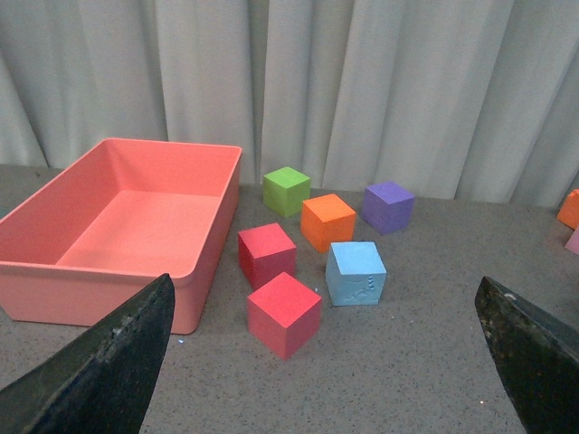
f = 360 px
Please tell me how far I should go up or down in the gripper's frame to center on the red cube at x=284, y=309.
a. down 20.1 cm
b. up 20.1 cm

a

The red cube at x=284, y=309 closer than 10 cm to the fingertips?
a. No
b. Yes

a

